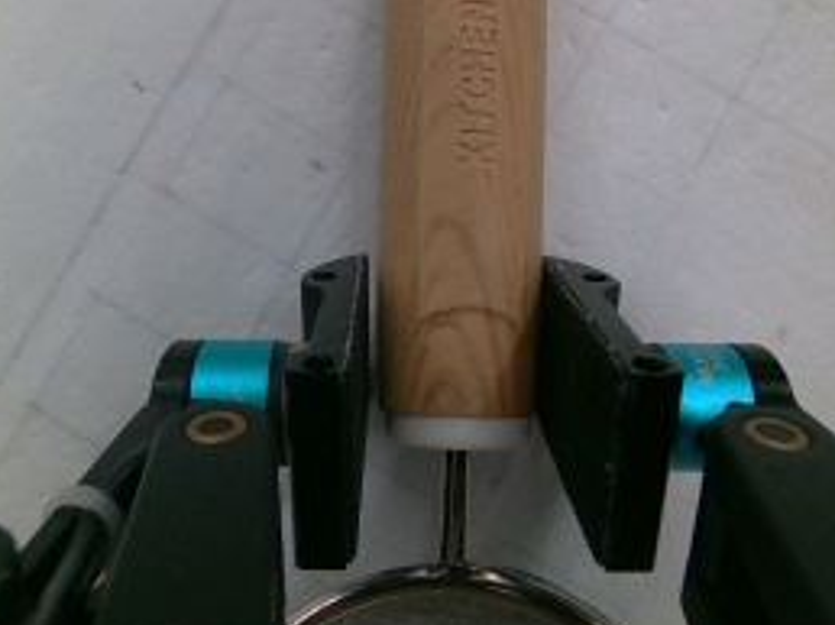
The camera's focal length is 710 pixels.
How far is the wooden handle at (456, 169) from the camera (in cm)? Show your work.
Actual size ≈ 1.9 cm
Edge pixels: (382, 168), (541, 172)
Size in the image = √((541 − 382)² + (172 − 168)²) = 159 px
Depth = focal length × actual size / size in the image = 710 × 1.9 / 159 = 8.5 cm
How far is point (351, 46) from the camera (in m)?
0.112
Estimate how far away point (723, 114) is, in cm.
11.2
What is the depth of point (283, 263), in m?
0.110
